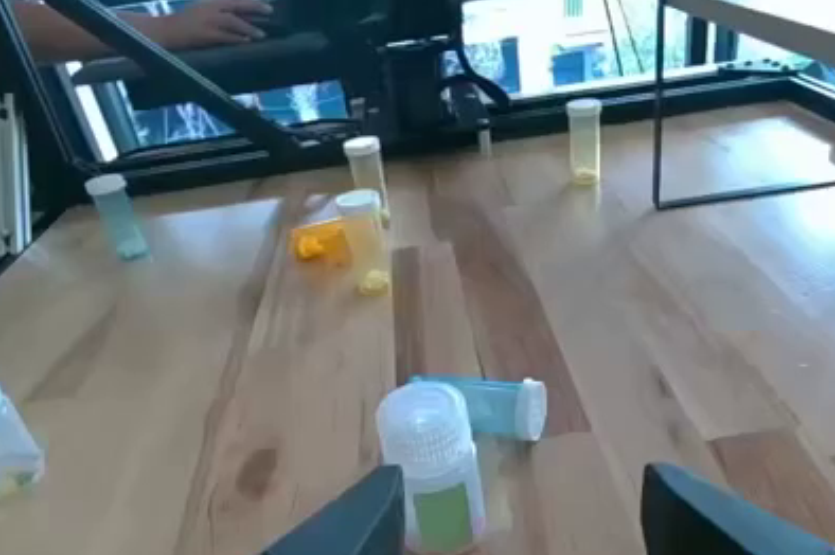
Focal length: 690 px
Q1. Operator question: how far should I jog the arm left/right and up/down to center on the pale yellow bottle at (359, 204) in cm? No need to be exact.
A1. 8 centimeters to the left, 1 centimeter up

Q2. Estimate the distance from the fingertips to the light blue bottle at (505, 403). [cm] No need to be exact.
A2. 19 centimeters

Q3. Along the approach vector, what's the offset from the TCP to the pale yellow bottle at (359, 204) in cm? No need to be exact.
A3. 32 centimeters

